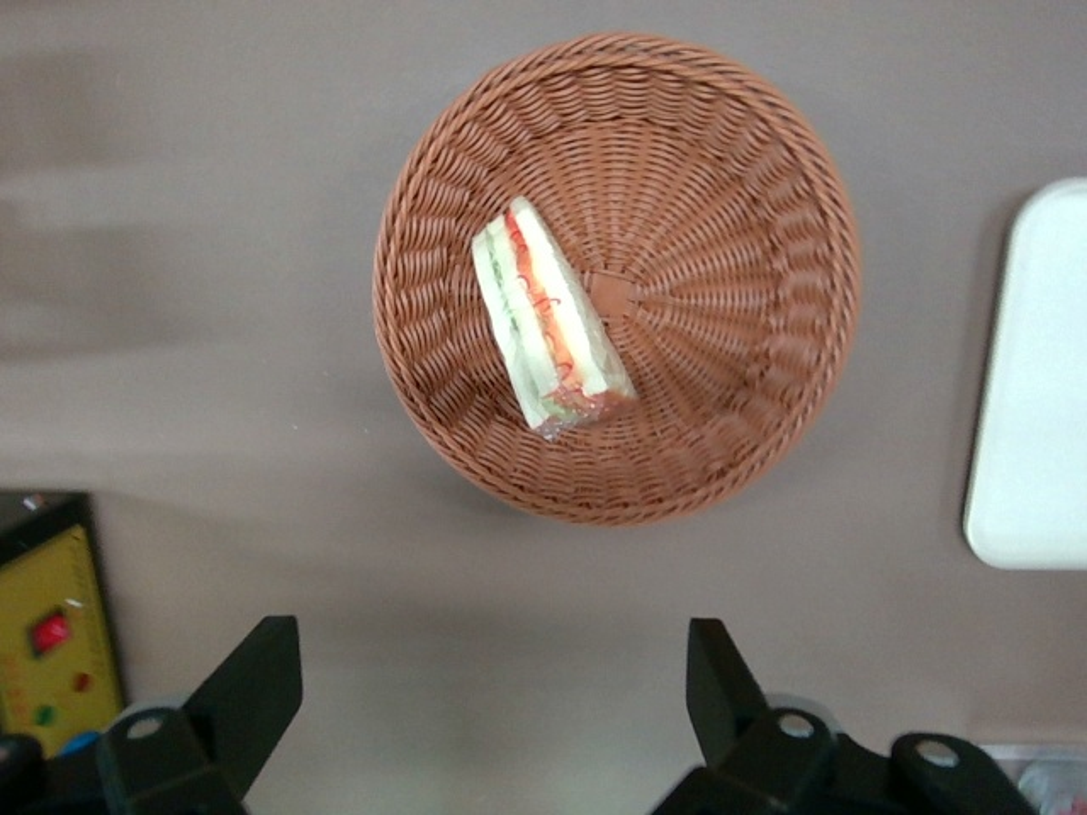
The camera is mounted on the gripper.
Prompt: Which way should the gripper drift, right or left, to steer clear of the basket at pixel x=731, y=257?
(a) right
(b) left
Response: b

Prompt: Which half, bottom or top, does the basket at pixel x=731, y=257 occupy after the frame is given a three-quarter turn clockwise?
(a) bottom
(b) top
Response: b

